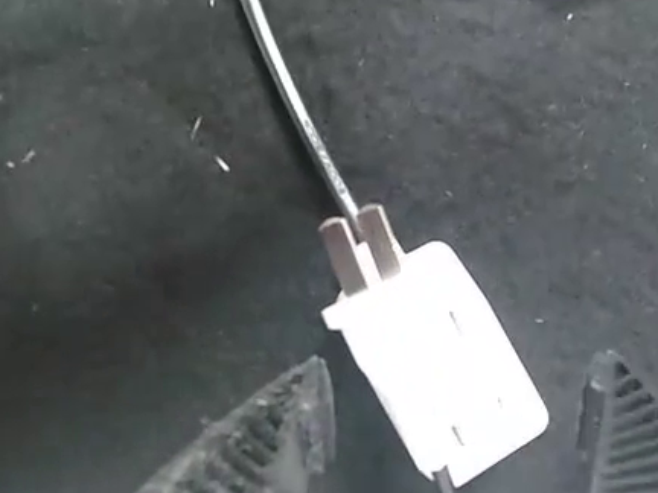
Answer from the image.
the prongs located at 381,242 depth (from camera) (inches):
5.7
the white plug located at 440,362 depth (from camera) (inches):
5.8
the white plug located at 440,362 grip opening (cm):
3.2
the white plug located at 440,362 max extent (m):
0.057
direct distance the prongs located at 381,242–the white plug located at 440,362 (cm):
2.9
